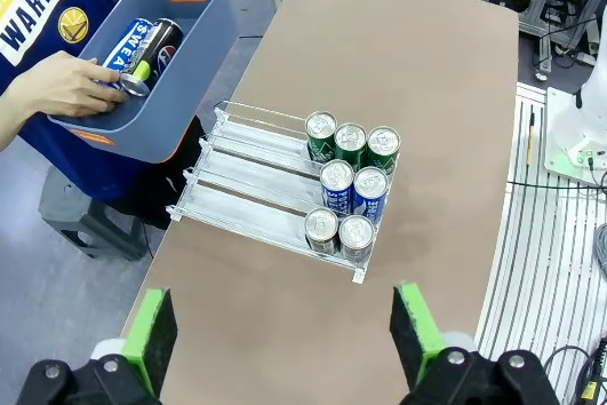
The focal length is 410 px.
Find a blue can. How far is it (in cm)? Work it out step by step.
Position in the image: (369, 182)
Endpoints: (354, 192), (384, 197)
Size in the image = √((384 − 354)² + (197 − 192)²) = 30 px
Physical size ≈ 4.6 cm
Distance from the camera = focal length × physical size / size in the image = 410 × 4.6 / 30 = 62.9 cm
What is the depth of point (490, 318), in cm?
73.5
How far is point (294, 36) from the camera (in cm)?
93.7
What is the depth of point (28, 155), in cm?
204.1
